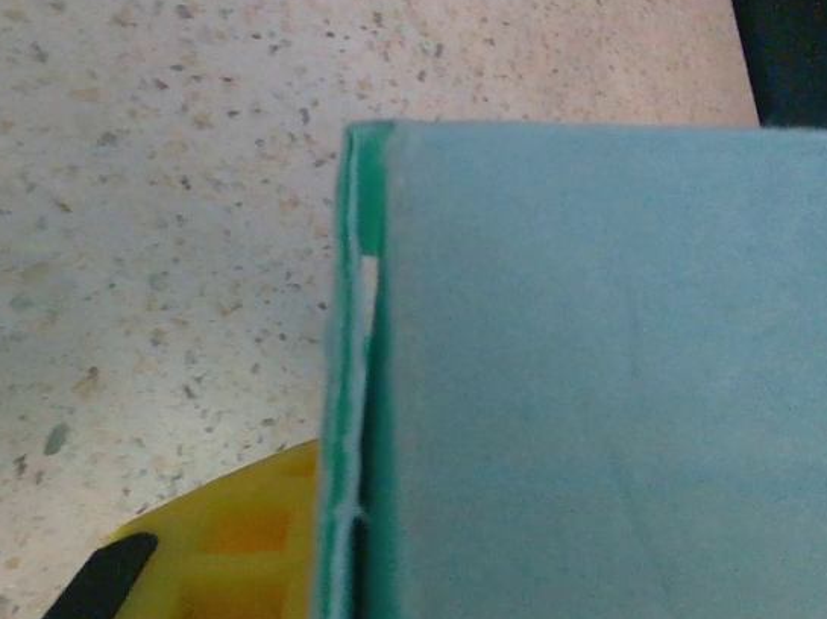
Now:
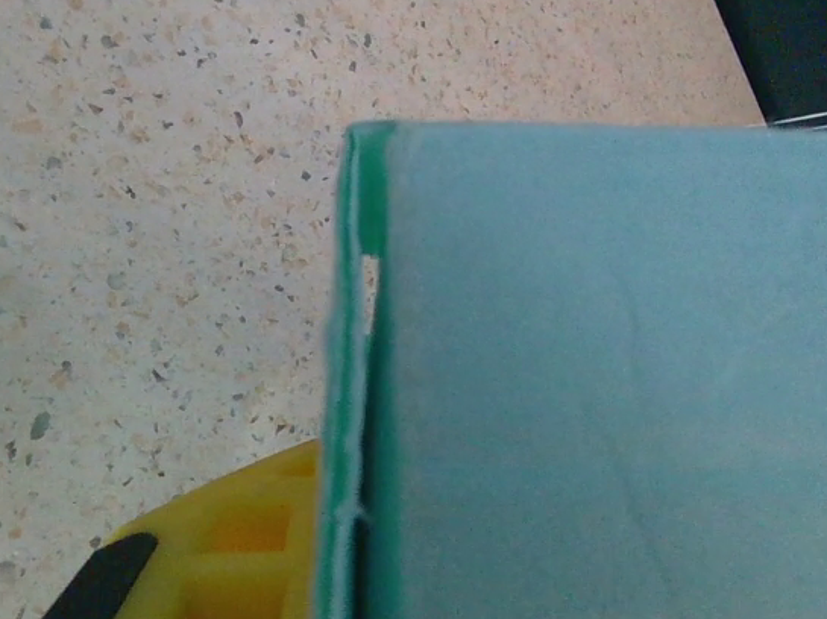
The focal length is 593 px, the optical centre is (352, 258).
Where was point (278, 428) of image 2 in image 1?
hidden
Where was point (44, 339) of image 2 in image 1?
[73, 339]
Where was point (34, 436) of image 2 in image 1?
[48, 451]
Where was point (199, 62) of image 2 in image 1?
[273, 49]
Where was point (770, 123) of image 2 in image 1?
hidden
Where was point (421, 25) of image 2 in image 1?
[489, 41]
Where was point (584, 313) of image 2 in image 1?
moved
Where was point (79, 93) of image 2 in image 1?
[145, 64]
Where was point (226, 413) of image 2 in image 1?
[254, 439]
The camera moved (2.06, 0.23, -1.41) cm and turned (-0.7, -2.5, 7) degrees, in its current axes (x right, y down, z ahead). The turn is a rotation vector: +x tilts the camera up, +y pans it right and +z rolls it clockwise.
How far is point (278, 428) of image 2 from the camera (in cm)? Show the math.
Match in image 1: hidden, so can't triangulate
Depth by eye ≈ 16.1 cm
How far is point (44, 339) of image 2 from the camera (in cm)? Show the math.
Match in image 1: (73, 339)
Lens distortion: small
With the camera's turn undone = (73, 339) rotated by (0.7, 2.5, -7) degrees = (116, 361)
Disparity in x = 116 − 44 = 72 px
Pixels from centre = 116 − 352 = -236 px
Depth = (focal length × move right − pixels from centre × move ahead) / disparity = (593 × 2.06 − (-236) × (-1.41)) / 72 = (1221.58 − 332.76) / 72 = 888.82 / 72 = 12.3 cm
